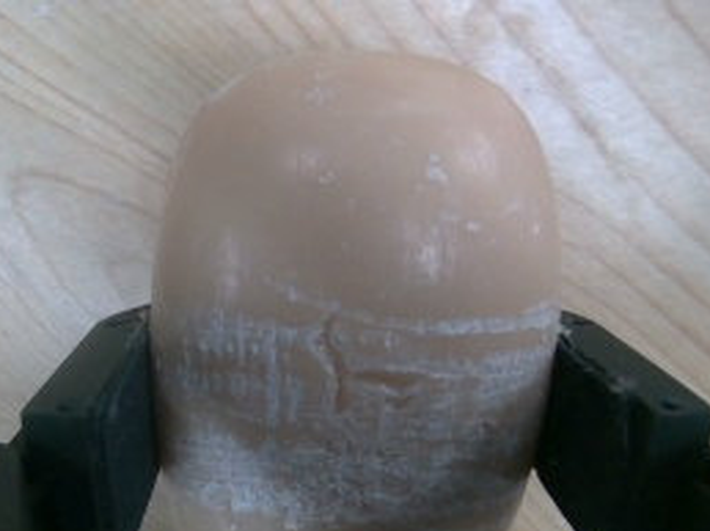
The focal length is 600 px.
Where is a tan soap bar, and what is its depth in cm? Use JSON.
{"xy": [356, 331], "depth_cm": 6.5}
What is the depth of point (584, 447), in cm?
7.7
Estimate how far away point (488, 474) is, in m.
0.07
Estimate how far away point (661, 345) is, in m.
0.11
